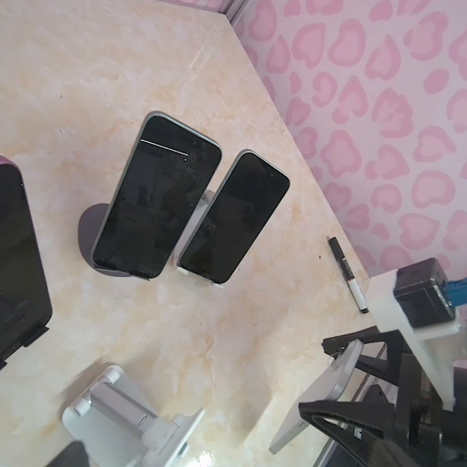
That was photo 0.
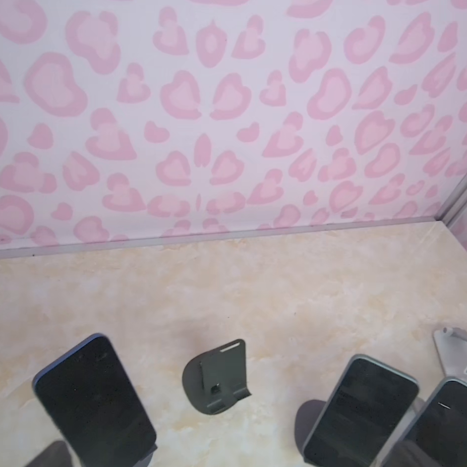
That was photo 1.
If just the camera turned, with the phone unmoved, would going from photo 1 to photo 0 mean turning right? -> yes
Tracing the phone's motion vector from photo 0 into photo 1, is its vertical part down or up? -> down
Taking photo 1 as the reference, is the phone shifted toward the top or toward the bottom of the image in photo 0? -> toward the top
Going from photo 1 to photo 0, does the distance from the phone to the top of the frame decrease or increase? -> decrease
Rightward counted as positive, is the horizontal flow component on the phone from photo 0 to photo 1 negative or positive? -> positive
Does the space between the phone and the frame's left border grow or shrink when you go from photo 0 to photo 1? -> grow
